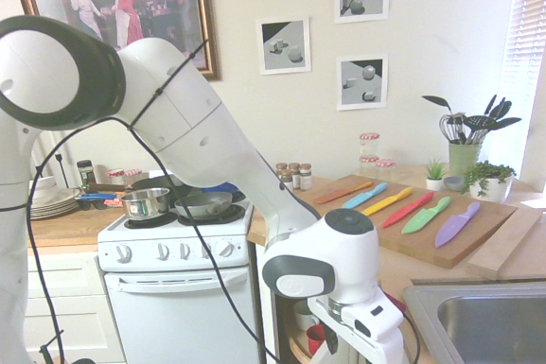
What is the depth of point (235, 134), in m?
0.459
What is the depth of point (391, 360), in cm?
57.3
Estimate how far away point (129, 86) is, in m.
0.401
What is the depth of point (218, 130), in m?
0.439
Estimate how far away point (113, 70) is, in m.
0.370
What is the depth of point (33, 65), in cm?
32.0
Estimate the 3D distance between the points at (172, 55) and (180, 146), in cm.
10.1
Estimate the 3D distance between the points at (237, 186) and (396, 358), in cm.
36.9
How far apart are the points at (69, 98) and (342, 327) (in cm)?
53.4
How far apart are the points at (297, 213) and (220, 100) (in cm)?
23.7
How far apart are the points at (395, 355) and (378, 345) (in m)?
0.035
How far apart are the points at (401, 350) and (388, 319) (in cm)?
6.4
